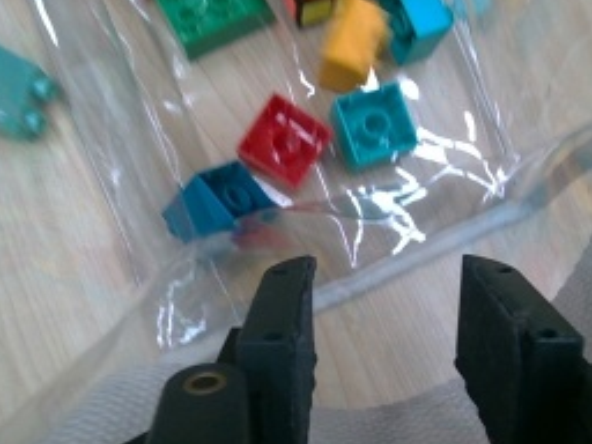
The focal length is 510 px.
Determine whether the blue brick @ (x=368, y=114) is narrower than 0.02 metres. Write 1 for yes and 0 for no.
0

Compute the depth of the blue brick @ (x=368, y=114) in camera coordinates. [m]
The camera sees the blue brick @ (x=368, y=114) at a depth of 0.232 metres.

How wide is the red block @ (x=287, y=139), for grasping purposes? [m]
The physical width of the red block @ (x=287, y=139) comes out to 0.031 metres.

